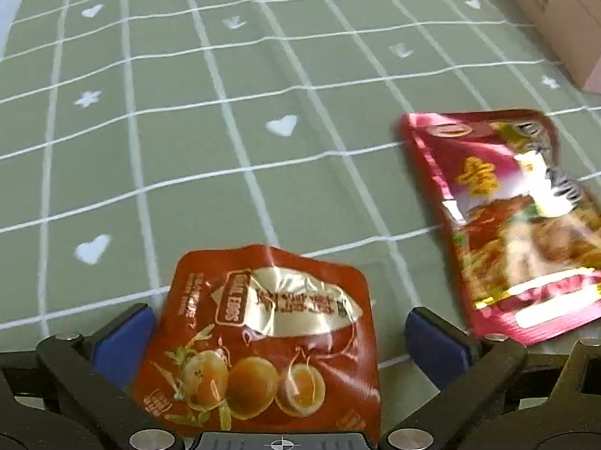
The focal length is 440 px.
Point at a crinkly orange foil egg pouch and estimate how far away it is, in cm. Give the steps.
Location: (264, 341)
Endpoints: (151, 338), (376, 344)
Size in pixels = sqrt((376 - 151)**2 + (344 - 338)**2) = 225 px
True size ~ 7.2 cm
Depth = focal length * true size / size in pixels = 440 * 7.2 / 225 = 14.1 cm
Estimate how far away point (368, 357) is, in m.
0.13
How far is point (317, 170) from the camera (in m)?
0.20
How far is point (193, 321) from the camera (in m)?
0.13
